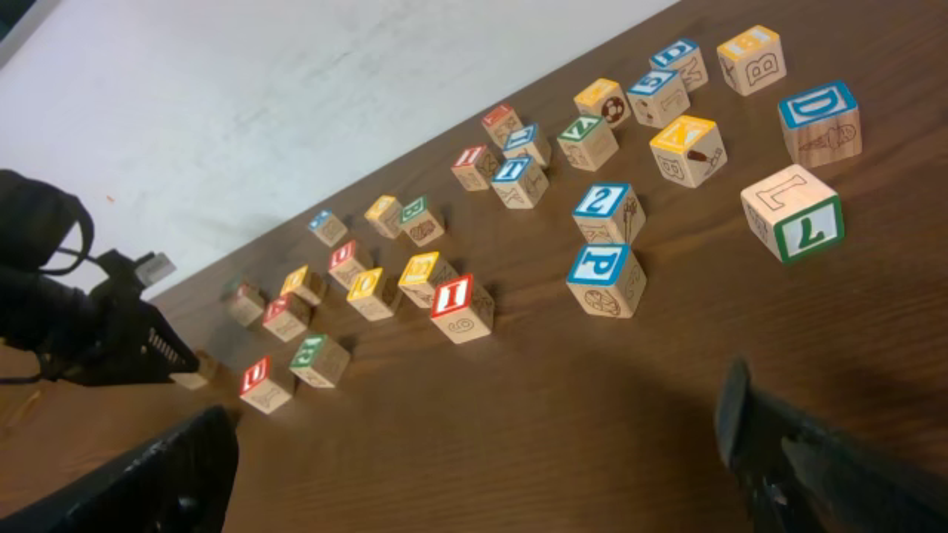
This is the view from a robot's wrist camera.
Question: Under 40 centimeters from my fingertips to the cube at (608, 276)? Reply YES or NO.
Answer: YES

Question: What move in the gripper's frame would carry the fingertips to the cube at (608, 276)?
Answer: right by 7.3 centimeters, then down by 4.1 centimeters, then forward by 16.0 centimeters

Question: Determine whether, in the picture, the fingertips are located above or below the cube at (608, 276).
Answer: below

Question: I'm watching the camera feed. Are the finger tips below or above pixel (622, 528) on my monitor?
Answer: above

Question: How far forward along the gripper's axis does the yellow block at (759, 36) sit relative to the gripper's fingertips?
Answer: 29.0 centimeters

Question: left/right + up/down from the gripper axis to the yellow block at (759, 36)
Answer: right by 19.6 centimeters, then up by 7.8 centimeters

